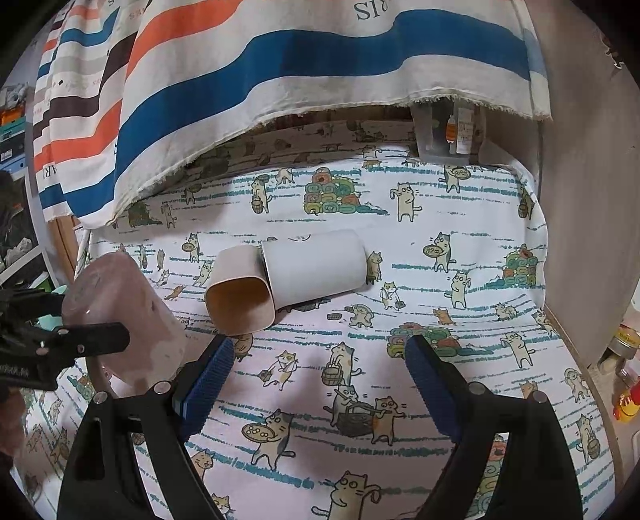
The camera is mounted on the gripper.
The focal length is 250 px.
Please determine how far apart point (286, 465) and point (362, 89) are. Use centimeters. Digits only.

40.4

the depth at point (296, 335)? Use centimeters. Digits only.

25.0

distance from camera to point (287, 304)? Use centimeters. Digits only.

27.2

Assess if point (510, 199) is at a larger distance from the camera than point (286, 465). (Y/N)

Y

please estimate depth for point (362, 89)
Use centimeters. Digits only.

26.0

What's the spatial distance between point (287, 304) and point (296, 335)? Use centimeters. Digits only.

3.9

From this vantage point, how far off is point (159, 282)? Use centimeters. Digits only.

39.0

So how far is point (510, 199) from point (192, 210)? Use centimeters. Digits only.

49.1

